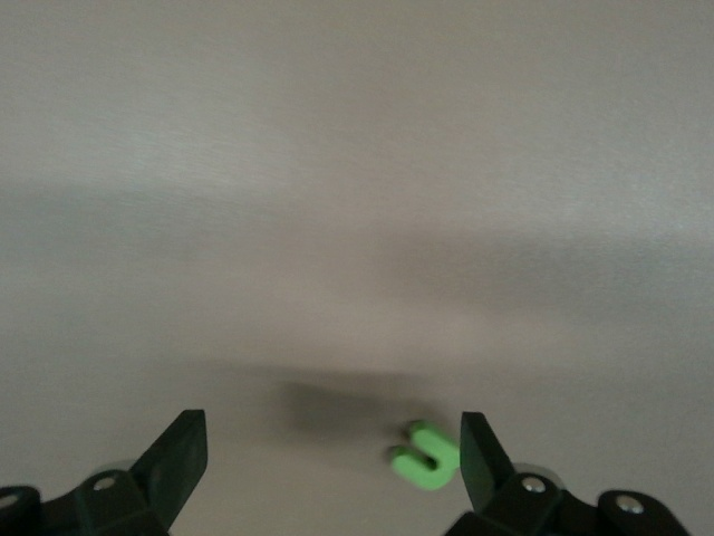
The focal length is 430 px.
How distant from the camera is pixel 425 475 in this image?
0.596 feet

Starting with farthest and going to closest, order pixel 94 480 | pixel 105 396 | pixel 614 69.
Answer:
1. pixel 105 396
2. pixel 614 69
3. pixel 94 480

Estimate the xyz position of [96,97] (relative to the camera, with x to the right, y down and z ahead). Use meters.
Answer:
(-0.107, -0.071, 0.173)

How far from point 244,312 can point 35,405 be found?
106 mm

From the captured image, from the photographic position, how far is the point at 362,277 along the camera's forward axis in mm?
178

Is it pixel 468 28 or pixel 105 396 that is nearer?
pixel 468 28

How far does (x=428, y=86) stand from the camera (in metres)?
0.167

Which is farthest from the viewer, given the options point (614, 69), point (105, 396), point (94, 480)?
point (105, 396)

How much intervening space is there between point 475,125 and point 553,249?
0.191 feet

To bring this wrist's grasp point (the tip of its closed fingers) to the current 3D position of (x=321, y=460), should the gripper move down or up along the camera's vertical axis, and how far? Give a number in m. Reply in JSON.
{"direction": "down", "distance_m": 0.020}

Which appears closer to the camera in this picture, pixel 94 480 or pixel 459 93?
pixel 94 480

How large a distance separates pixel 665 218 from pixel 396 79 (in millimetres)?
119

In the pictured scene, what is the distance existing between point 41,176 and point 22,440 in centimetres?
11.9

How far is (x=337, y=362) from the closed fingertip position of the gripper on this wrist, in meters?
0.031

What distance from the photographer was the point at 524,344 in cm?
17.9

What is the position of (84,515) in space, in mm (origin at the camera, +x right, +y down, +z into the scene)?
(-60, 52, 93)

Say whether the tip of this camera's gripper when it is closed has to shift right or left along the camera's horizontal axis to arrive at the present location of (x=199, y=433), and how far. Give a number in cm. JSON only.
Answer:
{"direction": "left", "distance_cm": 4.4}

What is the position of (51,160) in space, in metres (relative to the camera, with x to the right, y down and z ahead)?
(-0.128, -0.046, 0.177)

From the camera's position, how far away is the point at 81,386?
190 millimetres

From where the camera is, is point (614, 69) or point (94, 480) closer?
point (94, 480)

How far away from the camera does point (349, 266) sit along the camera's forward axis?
0.583 ft

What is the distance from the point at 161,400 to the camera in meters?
0.189

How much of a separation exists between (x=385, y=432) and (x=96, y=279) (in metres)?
0.140

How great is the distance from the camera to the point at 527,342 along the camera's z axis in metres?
0.179

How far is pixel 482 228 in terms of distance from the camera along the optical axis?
173 mm

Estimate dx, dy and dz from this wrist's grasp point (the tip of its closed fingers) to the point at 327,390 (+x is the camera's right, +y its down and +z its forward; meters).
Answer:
(-0.004, -0.012, 0.021)

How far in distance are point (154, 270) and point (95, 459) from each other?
0.092 m
